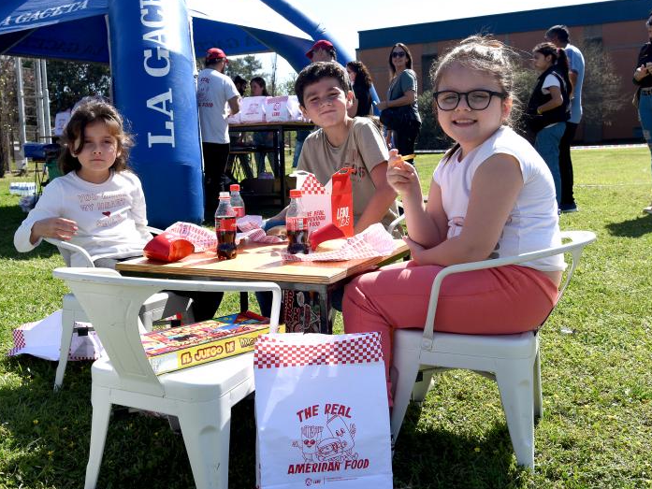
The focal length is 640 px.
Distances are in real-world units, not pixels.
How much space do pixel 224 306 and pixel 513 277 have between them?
254cm

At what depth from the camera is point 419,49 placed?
39.4 metres

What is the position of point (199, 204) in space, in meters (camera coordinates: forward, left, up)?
(6.61, 1.32, 0.42)

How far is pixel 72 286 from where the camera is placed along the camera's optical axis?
1.85 metres

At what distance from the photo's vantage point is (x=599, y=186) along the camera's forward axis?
10.4 meters

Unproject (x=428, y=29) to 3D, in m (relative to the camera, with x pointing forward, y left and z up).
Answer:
(38.78, -6.16, 12.97)

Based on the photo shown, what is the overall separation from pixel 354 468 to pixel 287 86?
30.7 meters

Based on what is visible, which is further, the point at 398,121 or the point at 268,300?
the point at 398,121

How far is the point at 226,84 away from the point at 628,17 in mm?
35376

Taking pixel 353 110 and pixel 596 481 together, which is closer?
pixel 596 481

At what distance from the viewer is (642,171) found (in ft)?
42.7

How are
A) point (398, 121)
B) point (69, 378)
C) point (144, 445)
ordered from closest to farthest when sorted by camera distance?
point (144, 445), point (69, 378), point (398, 121)

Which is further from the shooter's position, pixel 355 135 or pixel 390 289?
pixel 355 135

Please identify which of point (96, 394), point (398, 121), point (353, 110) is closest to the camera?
point (96, 394)

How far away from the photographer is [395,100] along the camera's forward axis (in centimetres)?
821

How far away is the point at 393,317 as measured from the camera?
224 centimetres

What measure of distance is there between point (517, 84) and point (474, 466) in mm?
1389

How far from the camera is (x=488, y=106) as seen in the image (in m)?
2.26

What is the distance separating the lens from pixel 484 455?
2.42 meters

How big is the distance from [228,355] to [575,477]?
126cm

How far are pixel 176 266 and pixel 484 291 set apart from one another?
114 cm

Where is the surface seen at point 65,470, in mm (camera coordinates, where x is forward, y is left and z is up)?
(2306, 956, -832)

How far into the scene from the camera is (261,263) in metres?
2.46
